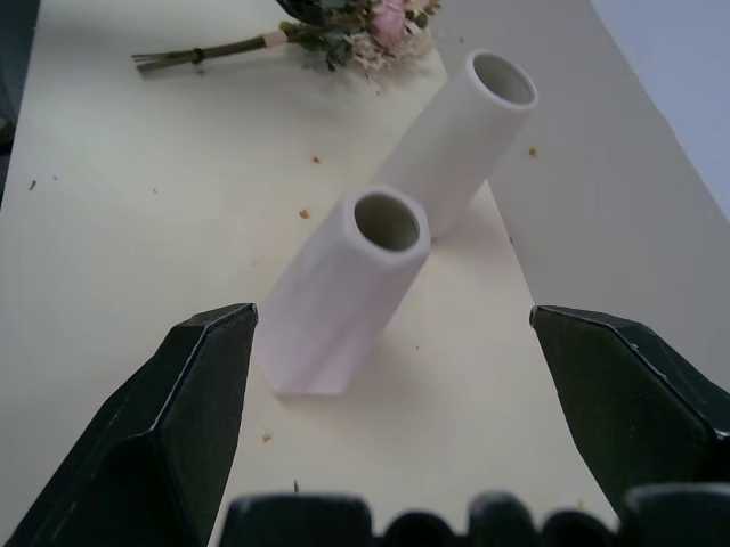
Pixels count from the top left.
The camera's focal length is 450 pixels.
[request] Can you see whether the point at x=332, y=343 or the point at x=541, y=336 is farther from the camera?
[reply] point at x=332, y=343
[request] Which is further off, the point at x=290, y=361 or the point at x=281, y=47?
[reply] point at x=281, y=47
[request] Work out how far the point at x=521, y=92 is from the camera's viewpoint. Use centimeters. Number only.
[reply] 31.1
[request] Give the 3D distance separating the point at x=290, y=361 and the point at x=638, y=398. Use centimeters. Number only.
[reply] 21.5
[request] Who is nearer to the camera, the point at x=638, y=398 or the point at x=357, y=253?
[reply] point at x=638, y=398
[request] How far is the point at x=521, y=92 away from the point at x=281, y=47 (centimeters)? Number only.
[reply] 25.1
